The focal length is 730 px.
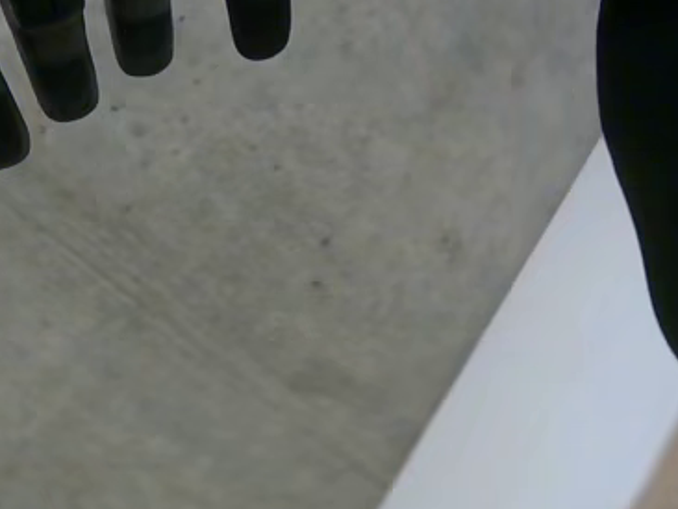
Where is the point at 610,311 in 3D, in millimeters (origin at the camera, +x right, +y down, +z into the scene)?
(178, 39, 495)

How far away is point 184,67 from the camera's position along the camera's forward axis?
2.128ft

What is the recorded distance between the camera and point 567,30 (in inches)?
31.98

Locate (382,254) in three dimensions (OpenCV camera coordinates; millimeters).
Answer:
(38, 1, 667)

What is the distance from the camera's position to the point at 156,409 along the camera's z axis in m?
0.561

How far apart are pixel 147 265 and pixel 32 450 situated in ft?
0.562

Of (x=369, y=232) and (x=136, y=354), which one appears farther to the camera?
(x=369, y=232)

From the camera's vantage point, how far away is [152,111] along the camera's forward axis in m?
0.627

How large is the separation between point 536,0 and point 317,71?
0.889 feet

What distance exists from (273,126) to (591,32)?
1.272ft

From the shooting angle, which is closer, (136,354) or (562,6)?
(136,354)

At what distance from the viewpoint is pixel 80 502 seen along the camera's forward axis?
52.3 centimetres

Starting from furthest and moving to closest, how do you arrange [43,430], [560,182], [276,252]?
[560,182] > [276,252] > [43,430]

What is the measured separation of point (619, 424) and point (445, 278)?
300 mm

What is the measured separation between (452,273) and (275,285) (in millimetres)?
172

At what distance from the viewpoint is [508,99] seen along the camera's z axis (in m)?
0.761

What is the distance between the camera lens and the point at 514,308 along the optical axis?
25.82 inches

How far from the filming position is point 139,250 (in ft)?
1.940

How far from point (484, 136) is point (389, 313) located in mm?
212

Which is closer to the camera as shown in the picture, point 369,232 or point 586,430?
point 586,430

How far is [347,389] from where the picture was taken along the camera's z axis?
62.1 centimetres

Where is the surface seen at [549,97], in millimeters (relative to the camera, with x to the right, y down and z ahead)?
(213, -160, 780)

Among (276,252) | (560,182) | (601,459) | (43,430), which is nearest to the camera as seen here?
(601,459)
